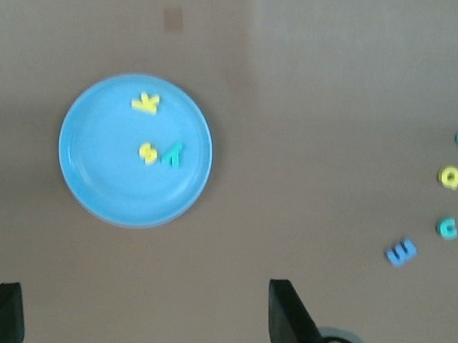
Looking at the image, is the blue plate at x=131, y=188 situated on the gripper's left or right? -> Left!
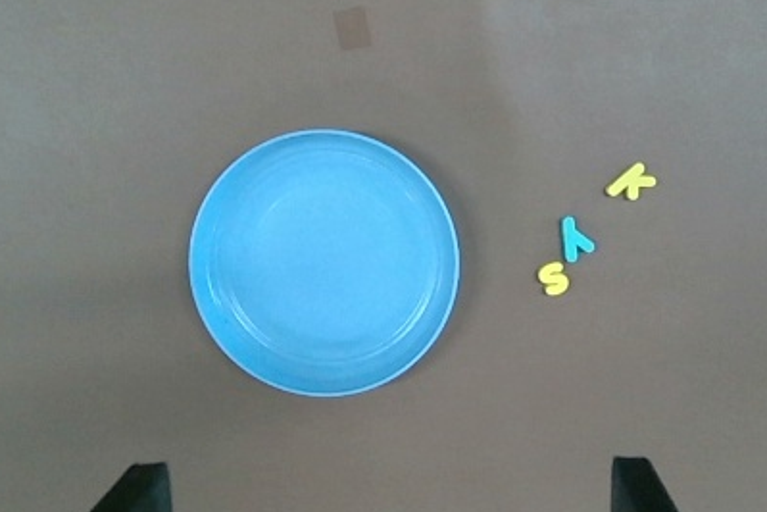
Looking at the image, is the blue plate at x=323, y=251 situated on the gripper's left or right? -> Left!
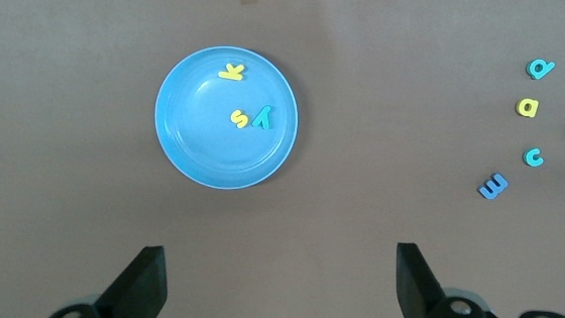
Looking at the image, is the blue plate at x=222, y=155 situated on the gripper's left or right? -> Left!
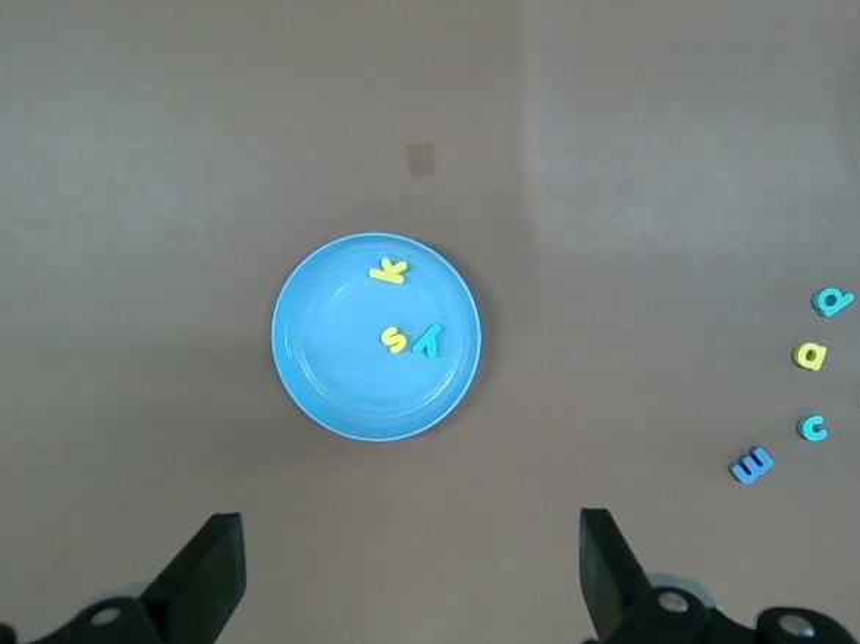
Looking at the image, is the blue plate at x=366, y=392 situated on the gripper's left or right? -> Left!
